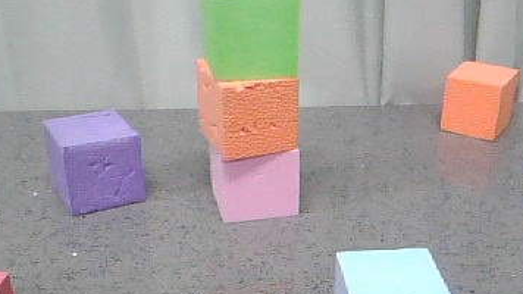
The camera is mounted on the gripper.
The orange cube @ (x=479, y=87): how wide in mm? Answer in JSON. Answer: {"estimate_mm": 75}
Tell me how far into the scene the orange cube @ (x=479, y=87) sits, measured from the camera. (Unit: mm) Answer in JSON. Answer: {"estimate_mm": 725}
